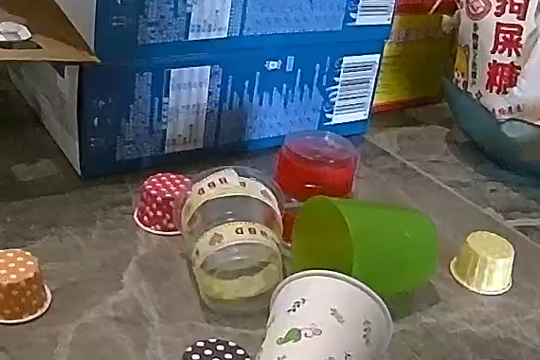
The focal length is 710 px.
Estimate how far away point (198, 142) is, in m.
0.638
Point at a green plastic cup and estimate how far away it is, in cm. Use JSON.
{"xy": [378, 244], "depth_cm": 45.1}
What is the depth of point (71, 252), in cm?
50.7
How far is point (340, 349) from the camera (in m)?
0.358
